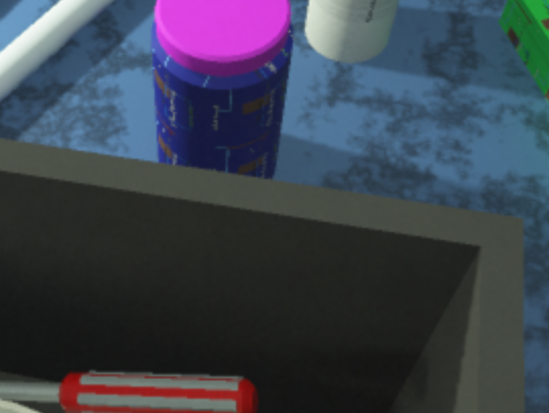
**Question:** Does the jar at column 222, row 68 lie beyond 80 cm of the camera? True or false?
**Answer:** false

**Question:** From where this photo was taken, how far away is the spot at column 251, row 232, in cm? Roughly is fine. Tell me briefly.
**Answer:** Maybe 33 cm.

**Question:** What is the distance between the camera and the spot at column 535, row 190, in cm? Roughly is fine. Tell me briefly.
**Answer:** I'd estimate 60 cm.

**Question:** Need depth of the spot at column 106, row 157 from the camera. In cm, please. Roughly is fine. Tell me briefly.
**Answer:** Roughly 32 cm from the viewpoint.

